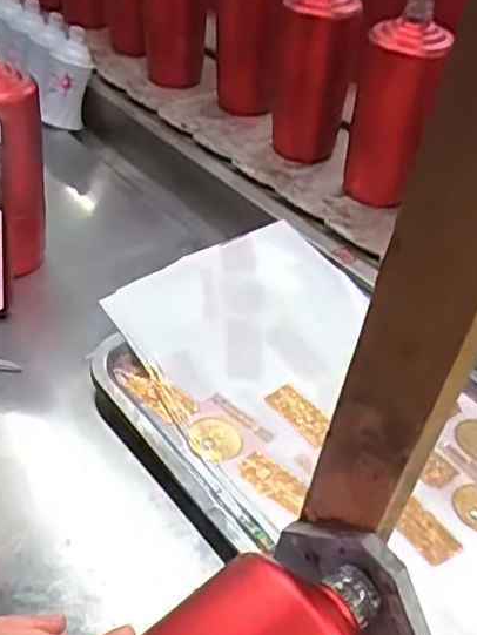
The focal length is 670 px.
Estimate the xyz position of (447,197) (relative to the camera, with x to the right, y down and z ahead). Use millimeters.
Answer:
(64, -37, 210)

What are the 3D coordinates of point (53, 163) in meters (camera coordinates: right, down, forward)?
(-0.238, -0.197, 0.862)

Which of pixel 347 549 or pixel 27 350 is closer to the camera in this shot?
pixel 347 549

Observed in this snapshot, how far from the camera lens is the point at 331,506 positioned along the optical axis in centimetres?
30.8

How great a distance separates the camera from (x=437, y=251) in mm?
216

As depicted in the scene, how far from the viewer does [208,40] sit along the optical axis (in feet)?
3.41

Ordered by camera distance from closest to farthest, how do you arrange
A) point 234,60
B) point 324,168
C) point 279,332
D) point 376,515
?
point 376,515
point 279,332
point 324,168
point 234,60

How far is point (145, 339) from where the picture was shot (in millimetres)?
536

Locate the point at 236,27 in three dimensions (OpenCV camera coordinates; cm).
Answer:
(-0.3, -38.5, 91.1)

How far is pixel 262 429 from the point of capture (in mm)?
500

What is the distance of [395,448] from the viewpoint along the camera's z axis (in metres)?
0.27

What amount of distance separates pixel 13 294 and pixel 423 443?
1.474 ft

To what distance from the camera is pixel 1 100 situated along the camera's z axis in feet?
1.79

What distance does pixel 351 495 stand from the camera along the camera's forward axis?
0.966ft

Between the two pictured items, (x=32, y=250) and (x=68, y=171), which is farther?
(x=68, y=171)

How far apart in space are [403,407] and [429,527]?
8.94 inches

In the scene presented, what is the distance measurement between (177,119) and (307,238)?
1.179 ft

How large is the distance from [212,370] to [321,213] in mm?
264

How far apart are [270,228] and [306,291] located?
78mm

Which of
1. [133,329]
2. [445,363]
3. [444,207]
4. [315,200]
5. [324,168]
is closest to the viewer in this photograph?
[444,207]

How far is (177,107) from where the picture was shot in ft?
3.10

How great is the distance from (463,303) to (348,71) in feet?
2.09

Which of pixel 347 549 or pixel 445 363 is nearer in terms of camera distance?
pixel 445 363
